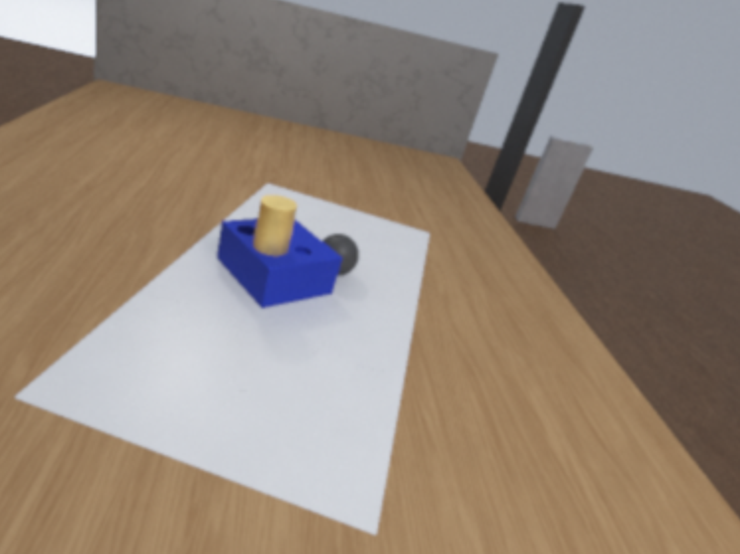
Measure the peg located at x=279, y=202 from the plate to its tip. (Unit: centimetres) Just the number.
7
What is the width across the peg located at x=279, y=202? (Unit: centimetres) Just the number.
5
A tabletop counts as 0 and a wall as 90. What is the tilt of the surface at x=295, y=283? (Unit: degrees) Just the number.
90
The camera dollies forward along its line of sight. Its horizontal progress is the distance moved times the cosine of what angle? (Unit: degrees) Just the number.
28
